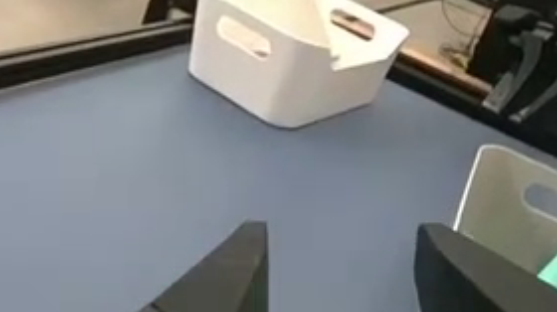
Prompt: Straight-line distance, the spot at pixel (400, 159) to the spot at pixel (70, 277)? Measure in centimeters.
Response: 32.5 cm

Prompt: What's the camera depth reading for the spot at pixel (400, 159)? Measure in centimeters.
Response: 56.3 cm

Prompt: Which object has the greater depth, the spot at pixel (388, 144) or the spot at pixel (452, 80)?
Response: the spot at pixel (452, 80)

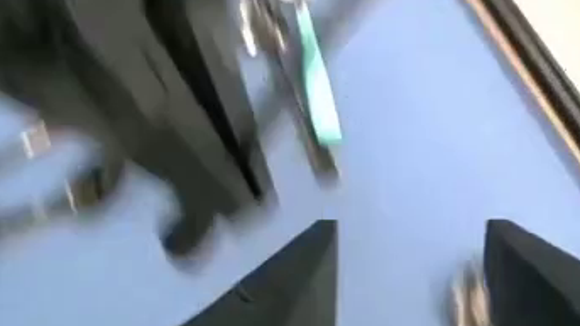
Prompt: Straight-line distance, the spot at pixel (562, 142) to the spot at pixel (56, 282)? Measure in centimeters.
Response: 37.6 cm

Prompt: What's the camera depth reading for the spot at pixel (562, 142)? Measure in centimeters.
Response: 40.4 cm

Prompt: Which object has the greater depth, the spot at pixel (257, 205) or the spot at pixel (56, 282)?
Response: the spot at pixel (56, 282)

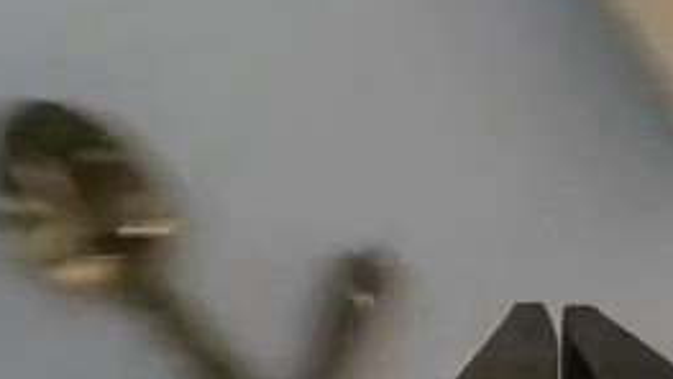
Prompt: Straight-line distance, the spot at pixel (290, 239) to the spot at pixel (14, 203)? Measure in centimeters.
Response: 7.2 cm

Prompt: What's the camera depth reading for the spot at pixel (495, 359)? Measure in centimeters.
Response: 8.5 cm

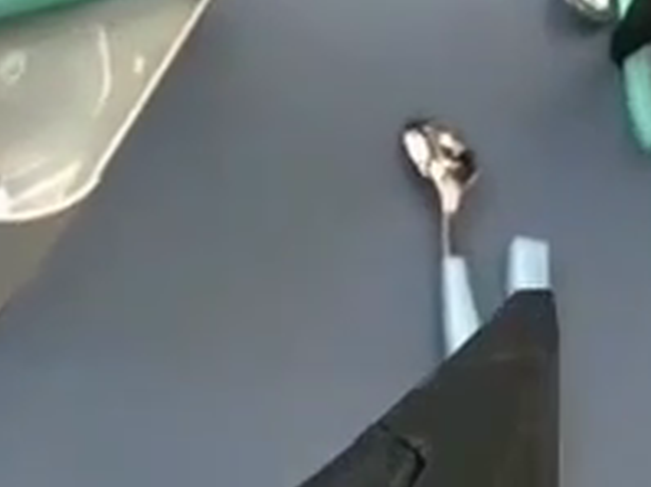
Prompt: Straight-line distance, the spot at pixel (14, 459) to the spot at pixel (603, 34)? Measure in centimeters.
Response: 31.8 cm

Prompt: What's the camera depth reading for the spot at pixel (125, 106)? Measure in centimeters.
Response: 34.8 cm

